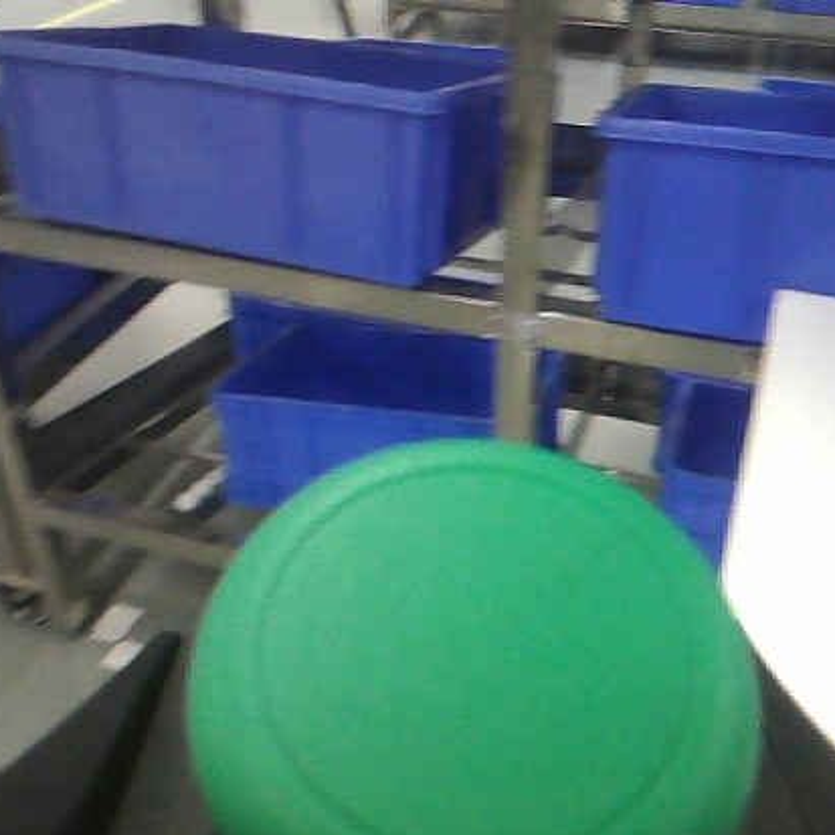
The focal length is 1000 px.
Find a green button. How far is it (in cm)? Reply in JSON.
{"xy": [472, 698], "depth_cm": 7.4}
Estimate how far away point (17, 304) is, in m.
1.36
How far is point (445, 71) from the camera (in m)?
1.14
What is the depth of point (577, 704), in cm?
7.4
